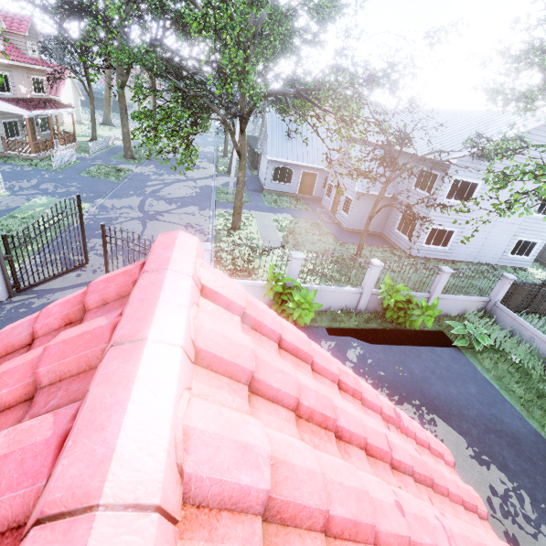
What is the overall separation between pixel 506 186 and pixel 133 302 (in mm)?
12279

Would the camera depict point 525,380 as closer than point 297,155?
Yes

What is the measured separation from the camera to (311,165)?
86.1 ft

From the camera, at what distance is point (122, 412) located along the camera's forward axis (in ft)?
2.97

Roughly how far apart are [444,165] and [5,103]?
28.9m

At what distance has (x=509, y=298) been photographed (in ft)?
45.2

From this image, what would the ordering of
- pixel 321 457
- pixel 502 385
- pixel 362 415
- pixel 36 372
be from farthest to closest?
pixel 502 385, pixel 362 415, pixel 321 457, pixel 36 372

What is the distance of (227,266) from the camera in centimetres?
1423

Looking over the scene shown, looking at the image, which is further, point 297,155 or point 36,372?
point 297,155

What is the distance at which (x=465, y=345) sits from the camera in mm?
11534

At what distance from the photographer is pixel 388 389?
921 centimetres

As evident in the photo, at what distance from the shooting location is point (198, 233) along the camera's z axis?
666 inches

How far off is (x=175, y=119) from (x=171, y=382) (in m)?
14.4

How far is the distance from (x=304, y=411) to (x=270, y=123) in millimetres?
28498

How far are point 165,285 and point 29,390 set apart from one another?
728mm

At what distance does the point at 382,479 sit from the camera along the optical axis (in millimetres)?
2000

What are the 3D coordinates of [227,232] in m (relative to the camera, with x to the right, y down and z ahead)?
(-2.76, -2.44, 17.70)

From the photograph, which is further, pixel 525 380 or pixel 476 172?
pixel 476 172

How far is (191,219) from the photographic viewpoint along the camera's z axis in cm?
1865

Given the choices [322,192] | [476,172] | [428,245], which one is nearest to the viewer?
[476,172]

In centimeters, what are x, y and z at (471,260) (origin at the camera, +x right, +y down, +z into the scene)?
(1356, -88, 1978)

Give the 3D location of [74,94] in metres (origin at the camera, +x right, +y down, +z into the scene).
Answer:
(-26.69, -24.02, 39.49)

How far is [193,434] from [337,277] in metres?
13.6
